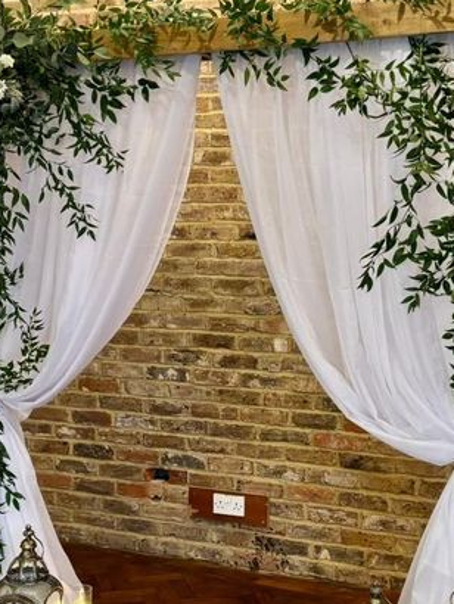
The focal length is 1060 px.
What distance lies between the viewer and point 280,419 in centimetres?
435

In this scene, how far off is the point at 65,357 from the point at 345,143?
3.83 feet

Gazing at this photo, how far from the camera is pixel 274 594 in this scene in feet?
13.6

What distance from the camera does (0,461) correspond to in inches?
135

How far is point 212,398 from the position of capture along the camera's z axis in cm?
450

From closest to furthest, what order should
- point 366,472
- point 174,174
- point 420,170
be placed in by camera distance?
1. point 420,170
2. point 174,174
3. point 366,472

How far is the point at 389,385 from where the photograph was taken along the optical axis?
2864 mm

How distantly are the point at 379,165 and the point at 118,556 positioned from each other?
2.50 meters

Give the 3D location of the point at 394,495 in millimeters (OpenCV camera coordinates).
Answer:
(657, 761, 4125)

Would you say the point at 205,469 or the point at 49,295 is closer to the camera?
the point at 49,295

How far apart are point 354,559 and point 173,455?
910 millimetres

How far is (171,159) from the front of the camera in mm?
3170

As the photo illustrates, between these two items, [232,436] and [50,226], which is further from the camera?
[232,436]

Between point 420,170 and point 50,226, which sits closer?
point 420,170

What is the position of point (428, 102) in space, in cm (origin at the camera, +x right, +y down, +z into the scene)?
(52, -51, 271)

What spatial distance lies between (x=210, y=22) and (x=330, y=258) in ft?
2.41

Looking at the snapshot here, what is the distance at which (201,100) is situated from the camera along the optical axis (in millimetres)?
4430

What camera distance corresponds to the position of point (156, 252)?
3268mm

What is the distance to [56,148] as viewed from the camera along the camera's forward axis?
10.9ft

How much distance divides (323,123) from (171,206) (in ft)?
1.93

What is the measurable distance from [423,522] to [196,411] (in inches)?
42.3

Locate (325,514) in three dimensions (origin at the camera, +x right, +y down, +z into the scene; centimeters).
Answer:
(40, 87, 427)

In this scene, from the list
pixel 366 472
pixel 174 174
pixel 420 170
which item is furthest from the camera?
pixel 366 472
